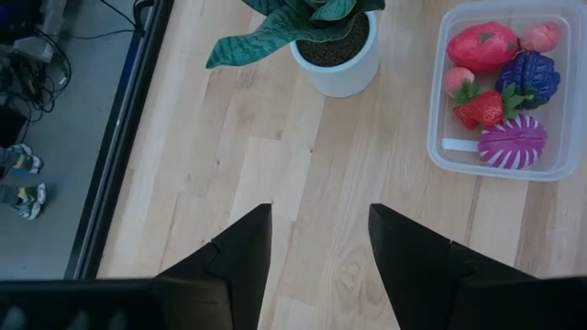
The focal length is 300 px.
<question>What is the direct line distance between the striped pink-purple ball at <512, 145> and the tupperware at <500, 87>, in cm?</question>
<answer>Just about 6.2 cm.</answer>
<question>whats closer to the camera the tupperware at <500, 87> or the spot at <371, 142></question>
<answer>The tupperware at <500, 87> is closer.</answer>
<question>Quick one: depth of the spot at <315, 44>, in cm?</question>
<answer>Looks like 32.6 cm.</answer>
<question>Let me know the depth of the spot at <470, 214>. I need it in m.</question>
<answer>I'd estimate 0.317 m.</answer>
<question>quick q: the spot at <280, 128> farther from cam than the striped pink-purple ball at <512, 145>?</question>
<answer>Yes</answer>
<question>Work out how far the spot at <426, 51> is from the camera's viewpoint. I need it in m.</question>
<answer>Somewhere near 0.357 m.</answer>
